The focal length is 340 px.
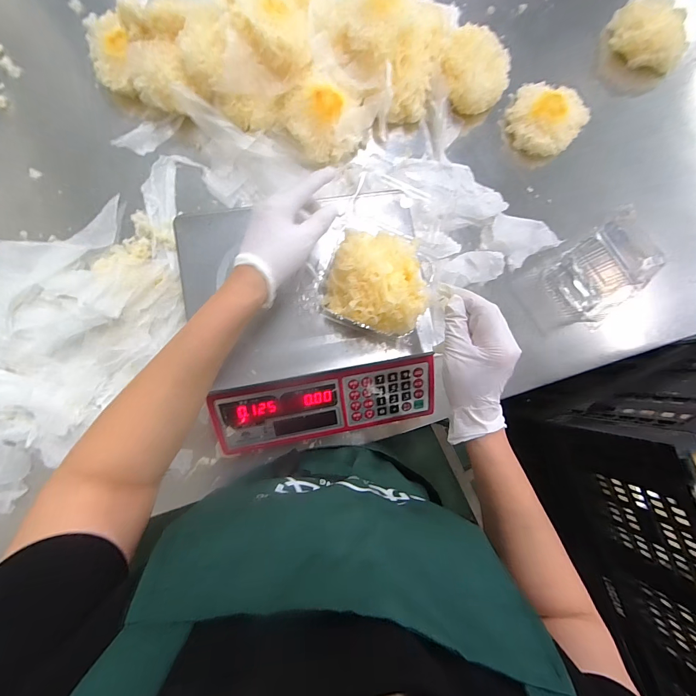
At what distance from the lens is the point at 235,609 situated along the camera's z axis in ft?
0.546

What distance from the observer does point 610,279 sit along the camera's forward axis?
0.580 meters

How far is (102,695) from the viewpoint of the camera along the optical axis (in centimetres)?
13.3

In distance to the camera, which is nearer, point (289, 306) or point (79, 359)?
point (289, 306)

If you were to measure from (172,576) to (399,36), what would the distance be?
0.696 m

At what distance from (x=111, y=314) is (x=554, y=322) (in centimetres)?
67.8

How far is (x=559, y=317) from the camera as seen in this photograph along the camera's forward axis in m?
0.576

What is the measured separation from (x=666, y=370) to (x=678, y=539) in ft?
1.087

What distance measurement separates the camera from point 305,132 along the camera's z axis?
51.7cm

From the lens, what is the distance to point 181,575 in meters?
0.185

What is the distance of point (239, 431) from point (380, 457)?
192 millimetres

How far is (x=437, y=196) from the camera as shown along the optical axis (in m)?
0.564

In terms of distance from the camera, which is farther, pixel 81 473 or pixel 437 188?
pixel 437 188

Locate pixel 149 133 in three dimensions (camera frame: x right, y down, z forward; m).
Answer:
(-0.308, -0.333, 0.521)

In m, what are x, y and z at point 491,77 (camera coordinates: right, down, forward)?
(0.239, -0.450, 0.561)

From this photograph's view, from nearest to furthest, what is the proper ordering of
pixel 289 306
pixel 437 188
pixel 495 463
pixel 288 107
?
pixel 495 463 < pixel 289 306 < pixel 288 107 < pixel 437 188

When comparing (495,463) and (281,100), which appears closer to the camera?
(495,463)

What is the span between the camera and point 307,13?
507 millimetres

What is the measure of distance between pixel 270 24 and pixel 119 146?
0.919 ft

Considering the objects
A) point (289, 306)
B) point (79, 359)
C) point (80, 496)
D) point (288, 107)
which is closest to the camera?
point (80, 496)

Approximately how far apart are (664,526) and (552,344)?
0.928 ft

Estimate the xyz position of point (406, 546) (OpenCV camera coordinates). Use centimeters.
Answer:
(3.9, 13.2, 22.4)

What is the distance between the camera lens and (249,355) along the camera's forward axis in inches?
15.59
